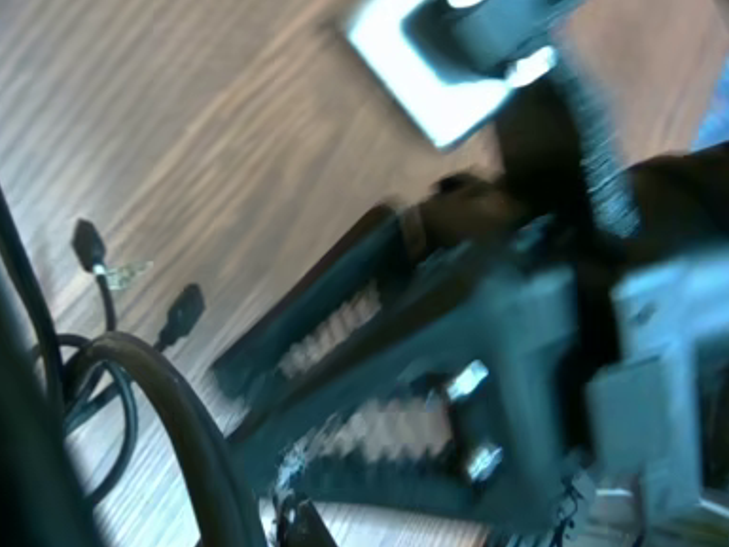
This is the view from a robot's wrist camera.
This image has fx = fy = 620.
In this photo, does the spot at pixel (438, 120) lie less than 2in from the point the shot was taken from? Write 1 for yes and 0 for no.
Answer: 0
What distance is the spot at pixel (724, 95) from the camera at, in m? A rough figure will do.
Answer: It's about 0.84m away.
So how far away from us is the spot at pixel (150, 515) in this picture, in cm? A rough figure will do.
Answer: 31cm, roughly.
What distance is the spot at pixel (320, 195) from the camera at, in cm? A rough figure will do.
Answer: Around 41cm.
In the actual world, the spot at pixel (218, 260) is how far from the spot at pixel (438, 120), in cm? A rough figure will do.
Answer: Looks like 24cm.
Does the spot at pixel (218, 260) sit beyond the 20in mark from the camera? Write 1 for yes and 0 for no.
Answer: 0
